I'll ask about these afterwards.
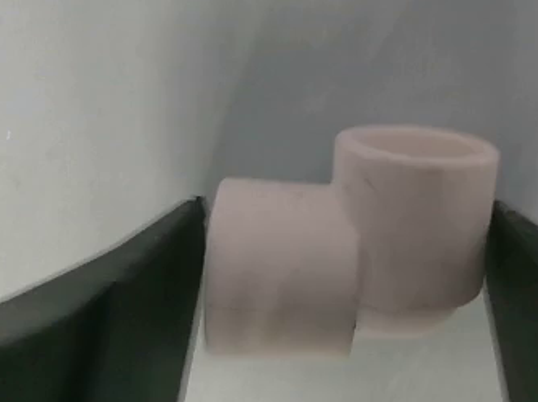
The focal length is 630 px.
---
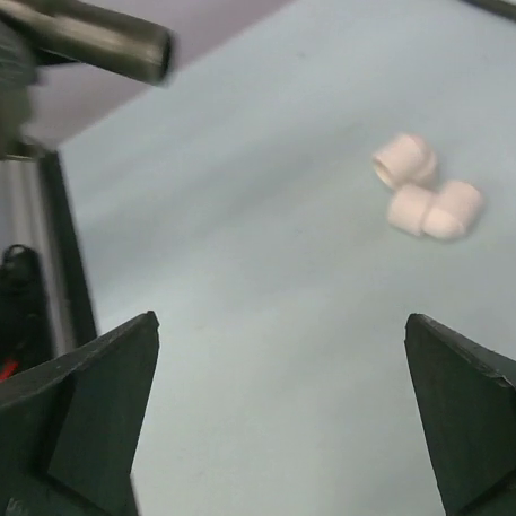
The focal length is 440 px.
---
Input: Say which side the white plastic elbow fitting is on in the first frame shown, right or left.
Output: right
